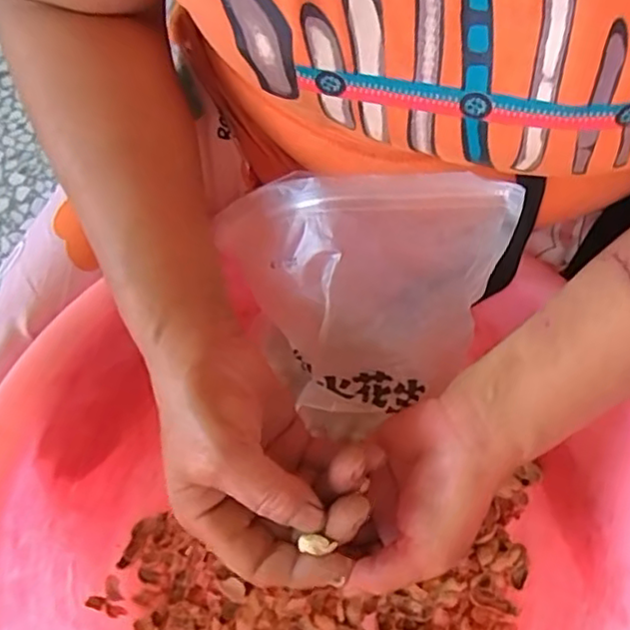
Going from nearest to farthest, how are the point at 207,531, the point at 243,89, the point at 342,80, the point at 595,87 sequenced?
the point at 595,87 < the point at 342,80 < the point at 207,531 < the point at 243,89

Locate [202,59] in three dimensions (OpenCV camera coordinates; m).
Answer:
(-0.074, -0.170, 0.408)

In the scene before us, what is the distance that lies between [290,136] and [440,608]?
297 millimetres

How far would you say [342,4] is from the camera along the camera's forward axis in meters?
0.232

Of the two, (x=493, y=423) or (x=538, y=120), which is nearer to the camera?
(x=538, y=120)

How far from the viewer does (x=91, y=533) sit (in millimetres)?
386

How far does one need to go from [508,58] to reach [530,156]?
0.053 m

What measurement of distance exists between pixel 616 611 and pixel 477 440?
0.126 m

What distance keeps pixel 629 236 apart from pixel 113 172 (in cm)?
27.8

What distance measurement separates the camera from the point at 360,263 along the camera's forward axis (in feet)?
1.047

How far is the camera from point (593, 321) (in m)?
0.306

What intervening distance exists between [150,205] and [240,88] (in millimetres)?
96

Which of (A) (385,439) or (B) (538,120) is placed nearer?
(B) (538,120)

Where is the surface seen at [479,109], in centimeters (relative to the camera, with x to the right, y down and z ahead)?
(7.0, -8.7, 25.2)

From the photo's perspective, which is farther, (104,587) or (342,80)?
(104,587)

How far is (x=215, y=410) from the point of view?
285 mm

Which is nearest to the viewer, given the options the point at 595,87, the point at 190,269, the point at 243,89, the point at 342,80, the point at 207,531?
the point at 595,87

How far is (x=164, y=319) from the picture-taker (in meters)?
0.307

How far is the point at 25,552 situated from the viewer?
0.330 m

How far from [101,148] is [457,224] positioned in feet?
0.622

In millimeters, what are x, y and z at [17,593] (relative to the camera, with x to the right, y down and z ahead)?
(-141, 132, 317)

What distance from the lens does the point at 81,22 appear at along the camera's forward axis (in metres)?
0.335

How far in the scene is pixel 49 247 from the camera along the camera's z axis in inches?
14.82
